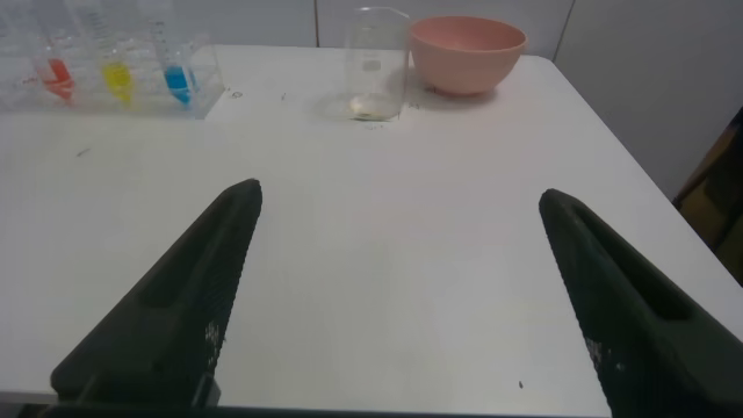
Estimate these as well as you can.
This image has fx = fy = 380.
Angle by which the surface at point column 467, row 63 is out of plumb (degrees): 19
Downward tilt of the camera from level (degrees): 41
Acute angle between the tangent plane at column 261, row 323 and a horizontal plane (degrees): 0
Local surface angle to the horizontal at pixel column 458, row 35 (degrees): 66
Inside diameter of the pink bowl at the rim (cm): 14.3
